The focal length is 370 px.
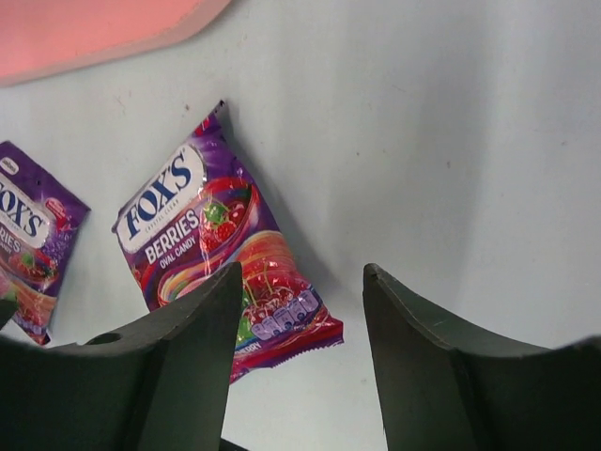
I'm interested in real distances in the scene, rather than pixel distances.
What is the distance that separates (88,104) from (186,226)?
158mm

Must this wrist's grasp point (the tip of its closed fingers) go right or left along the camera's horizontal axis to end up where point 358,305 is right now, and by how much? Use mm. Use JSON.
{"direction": "right", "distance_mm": 31}

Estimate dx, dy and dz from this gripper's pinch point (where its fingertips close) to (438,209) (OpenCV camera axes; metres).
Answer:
(0.067, -0.026, 0.030)

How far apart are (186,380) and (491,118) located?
16.0cm

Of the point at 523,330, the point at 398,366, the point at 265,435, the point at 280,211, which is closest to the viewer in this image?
the point at 398,366

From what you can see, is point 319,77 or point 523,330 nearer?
point 523,330

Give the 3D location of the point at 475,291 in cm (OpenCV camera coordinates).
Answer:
(8.3, 3.1, 17.8)

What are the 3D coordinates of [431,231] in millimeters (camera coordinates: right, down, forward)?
(63, 2, 183)

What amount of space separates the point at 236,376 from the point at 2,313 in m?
0.198

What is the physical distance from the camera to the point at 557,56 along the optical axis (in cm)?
14.8

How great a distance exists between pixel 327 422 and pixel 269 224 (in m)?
0.132

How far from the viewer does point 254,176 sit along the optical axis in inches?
8.94

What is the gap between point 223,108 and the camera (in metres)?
0.229

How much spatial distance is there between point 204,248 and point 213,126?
0.237ft

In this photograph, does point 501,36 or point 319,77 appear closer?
point 501,36

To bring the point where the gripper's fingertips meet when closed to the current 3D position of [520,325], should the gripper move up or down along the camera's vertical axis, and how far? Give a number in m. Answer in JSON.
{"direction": "down", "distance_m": 0.029}

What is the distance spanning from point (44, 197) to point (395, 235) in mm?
307

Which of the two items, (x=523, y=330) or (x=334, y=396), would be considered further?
(x=334, y=396)

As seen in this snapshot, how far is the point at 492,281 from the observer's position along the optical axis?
17.3cm

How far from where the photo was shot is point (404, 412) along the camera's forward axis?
0.085 m

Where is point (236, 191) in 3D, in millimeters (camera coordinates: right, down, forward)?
(-40, -21, 212)

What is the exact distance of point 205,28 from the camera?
0.226 meters

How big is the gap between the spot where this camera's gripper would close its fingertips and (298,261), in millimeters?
73

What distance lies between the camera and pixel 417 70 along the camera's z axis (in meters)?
0.174

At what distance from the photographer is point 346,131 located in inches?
7.67

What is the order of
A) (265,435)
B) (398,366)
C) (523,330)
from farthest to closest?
(265,435) > (523,330) > (398,366)

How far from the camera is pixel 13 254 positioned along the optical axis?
0.327 m
